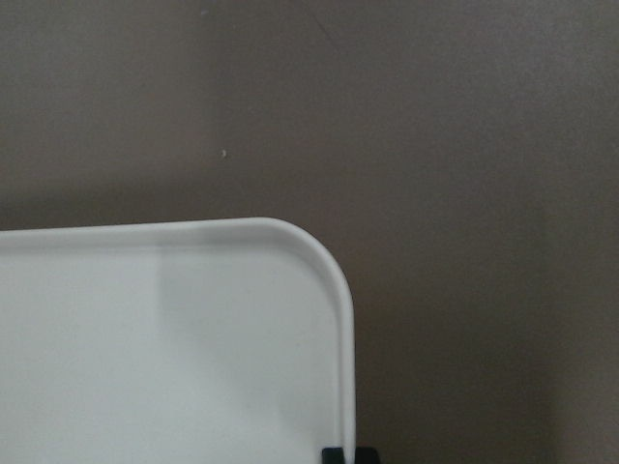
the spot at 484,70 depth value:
19.5 cm
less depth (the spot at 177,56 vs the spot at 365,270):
the spot at 365,270
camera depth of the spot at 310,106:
21.6 cm
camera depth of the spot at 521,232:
18.9 cm
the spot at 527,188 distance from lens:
18.9 cm
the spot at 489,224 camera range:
19.2 cm
